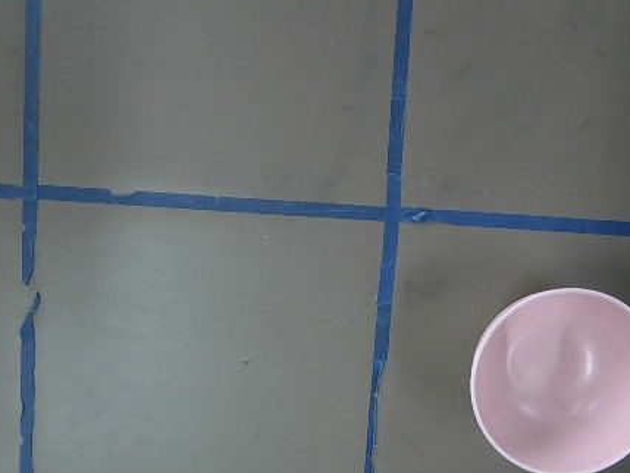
need distance the point at (232,251) to the small deep pink bowl at (567,382)
[a] 44cm [b] 25cm
-> b
What distance separates the point at (12,5) from the camera?
[a] 46cm [b] 28cm
-> a
Does the point at (251,113) lie beyond 20cm of the camera?
[a] No [b] Yes
-> b
Estimate how far from the lens the small deep pink bowl at (567,382) is.
[a] 46cm [b] 87cm
-> a
Let me check the distance from the point at (404,378) to the point at (337,166).
[a] 15cm [b] 33cm [c] 3cm [d] 7cm
-> a
What's the range from the camera to the point at (404,378)?
[a] 102cm [b] 47cm
-> b
